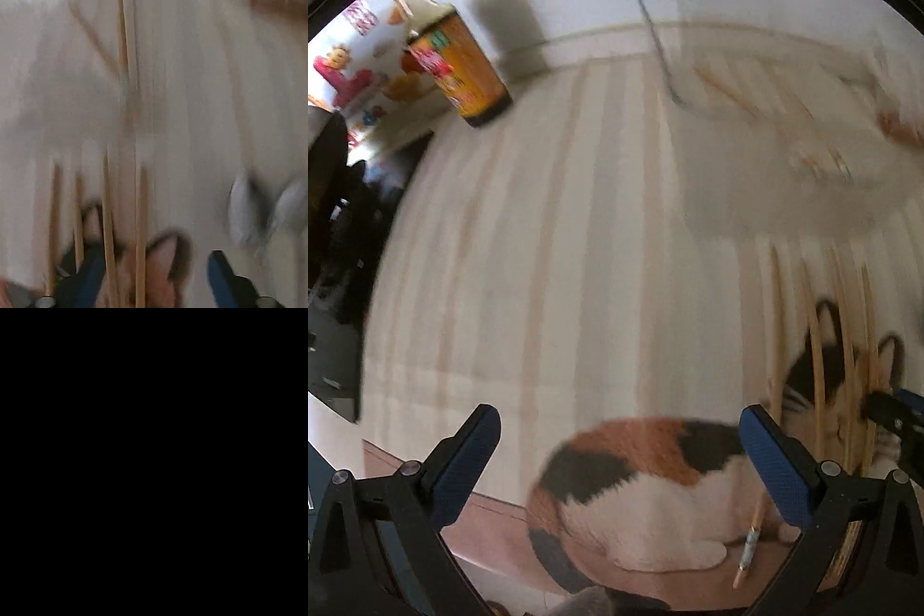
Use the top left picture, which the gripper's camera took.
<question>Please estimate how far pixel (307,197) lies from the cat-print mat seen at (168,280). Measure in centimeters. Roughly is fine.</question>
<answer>around 12 cm</answer>
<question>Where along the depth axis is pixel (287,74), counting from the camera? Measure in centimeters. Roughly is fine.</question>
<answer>around 19 cm</answer>
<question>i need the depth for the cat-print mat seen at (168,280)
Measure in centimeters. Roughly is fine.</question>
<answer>around 15 cm</answer>
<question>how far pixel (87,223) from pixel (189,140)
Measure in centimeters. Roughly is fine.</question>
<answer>around 10 cm</answer>
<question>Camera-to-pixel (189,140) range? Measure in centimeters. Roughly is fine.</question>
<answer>around 18 cm</answer>
